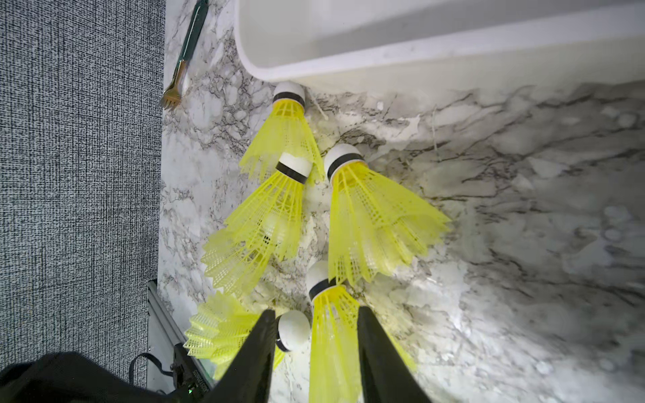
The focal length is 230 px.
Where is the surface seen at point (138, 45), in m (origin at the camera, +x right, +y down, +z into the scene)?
(-0.373, -0.298, 0.479)

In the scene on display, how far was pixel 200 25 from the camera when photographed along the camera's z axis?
332mm

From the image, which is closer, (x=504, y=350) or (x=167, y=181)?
(x=504, y=350)

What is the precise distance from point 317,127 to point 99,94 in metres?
0.521

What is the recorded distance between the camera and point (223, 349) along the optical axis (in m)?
0.199

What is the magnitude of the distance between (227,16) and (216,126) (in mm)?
127

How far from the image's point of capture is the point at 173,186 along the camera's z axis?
0.426m

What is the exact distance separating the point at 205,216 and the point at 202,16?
0.269m

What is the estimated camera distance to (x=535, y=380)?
100mm

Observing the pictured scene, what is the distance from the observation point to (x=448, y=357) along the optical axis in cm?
12.3

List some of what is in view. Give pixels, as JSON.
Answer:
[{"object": "box", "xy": [418, 66]}]

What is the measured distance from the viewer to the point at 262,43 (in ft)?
0.476

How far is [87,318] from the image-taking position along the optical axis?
48.2cm

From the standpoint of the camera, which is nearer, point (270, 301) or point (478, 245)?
point (478, 245)

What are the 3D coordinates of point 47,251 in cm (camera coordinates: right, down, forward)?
(-50.5, 10.0, 42.7)

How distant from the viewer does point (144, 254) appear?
0.540 meters

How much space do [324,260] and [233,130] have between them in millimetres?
188
